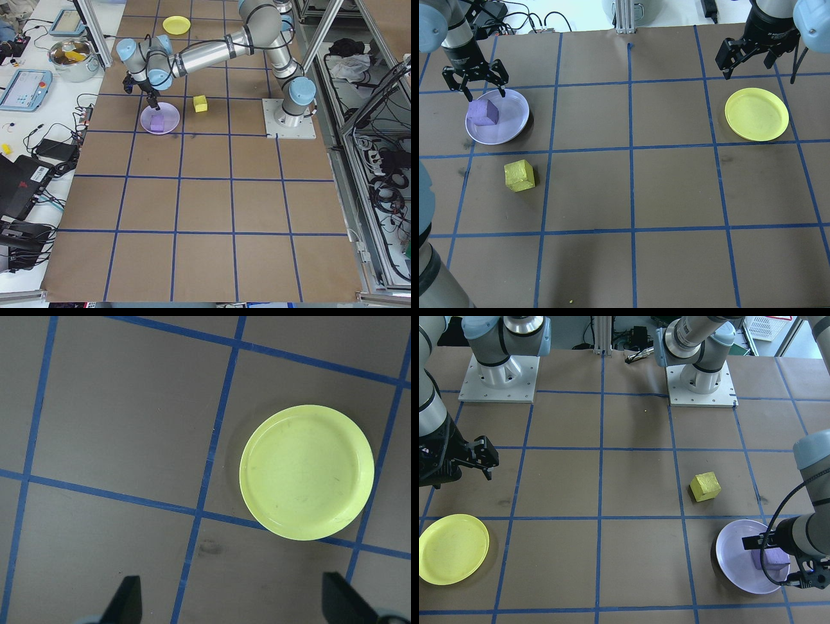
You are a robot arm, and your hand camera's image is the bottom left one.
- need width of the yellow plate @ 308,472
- roughly 18.6 centimeters
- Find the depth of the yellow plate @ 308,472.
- roughly 41.5 centimeters
